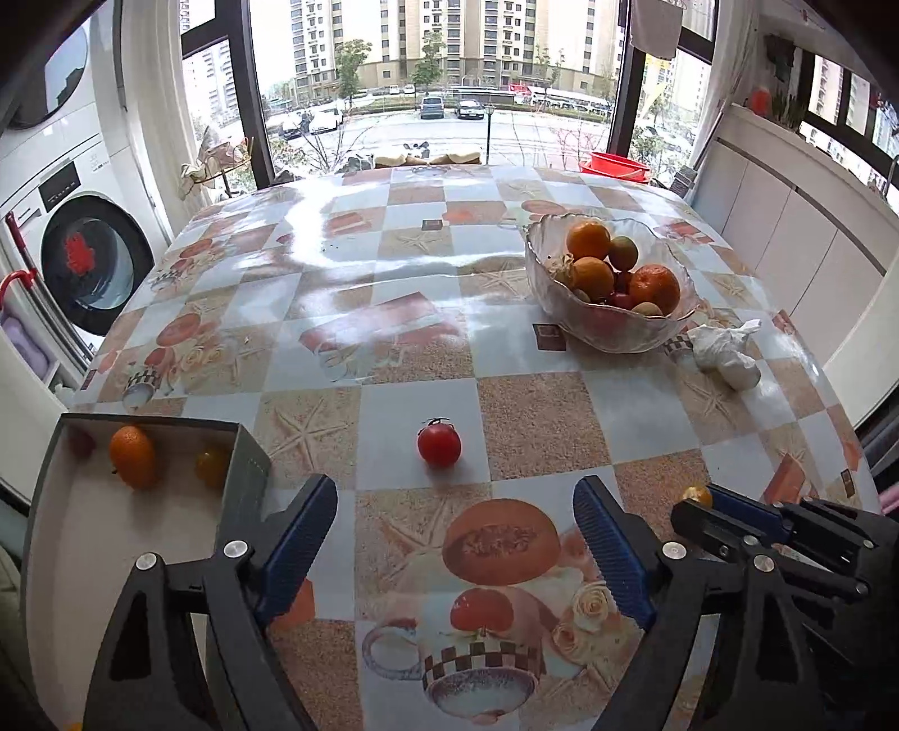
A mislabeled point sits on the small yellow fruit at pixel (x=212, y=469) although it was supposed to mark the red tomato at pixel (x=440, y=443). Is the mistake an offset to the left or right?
Left.
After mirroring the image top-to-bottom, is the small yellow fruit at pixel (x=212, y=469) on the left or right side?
Left.
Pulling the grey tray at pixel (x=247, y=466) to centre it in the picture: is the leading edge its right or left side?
Right.
